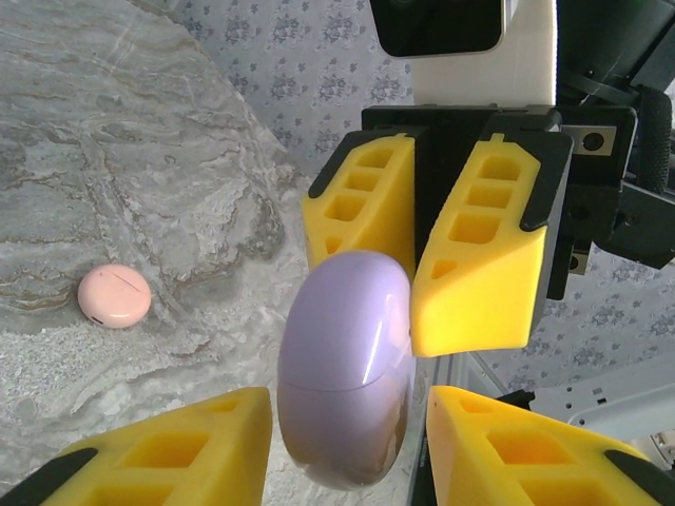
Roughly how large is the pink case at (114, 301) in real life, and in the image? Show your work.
Real size ≈ 4.8 cm
Edges: (114, 264), (114, 328)
Size in the image = 328 − 264 = 64 px
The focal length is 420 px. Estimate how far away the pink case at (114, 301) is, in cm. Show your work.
Depth = focal length × real size ÷ size in the image = 420 × 4.8 ÷ 64 = 31.5 cm
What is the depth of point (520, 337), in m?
0.104
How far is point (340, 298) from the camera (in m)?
0.082
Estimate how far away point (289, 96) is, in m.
0.696
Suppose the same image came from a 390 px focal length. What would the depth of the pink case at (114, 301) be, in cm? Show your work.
Depth = focal length × real size ÷ size in the image = 390 × 4.8 ÷ 64 = 29.2 cm
